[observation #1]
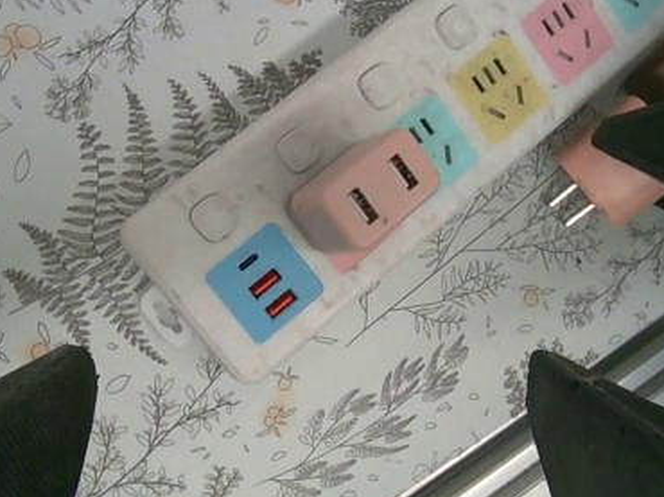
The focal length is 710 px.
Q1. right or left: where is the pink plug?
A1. Right.

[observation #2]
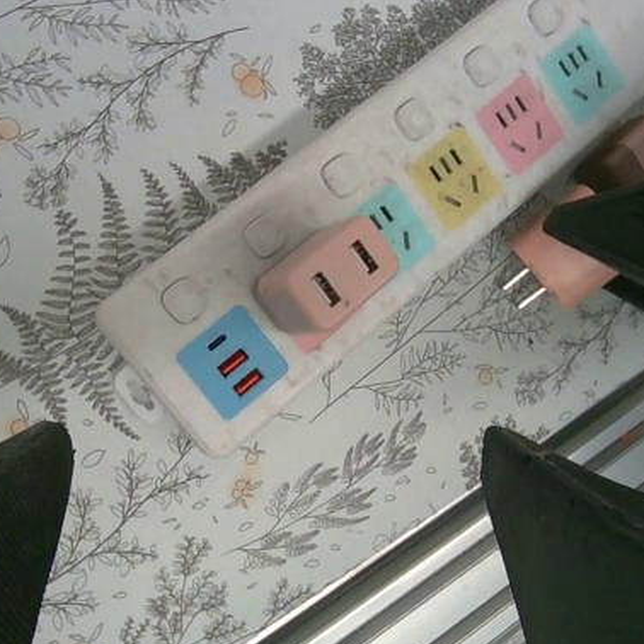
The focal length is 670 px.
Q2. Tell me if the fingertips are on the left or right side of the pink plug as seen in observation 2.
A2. Left.

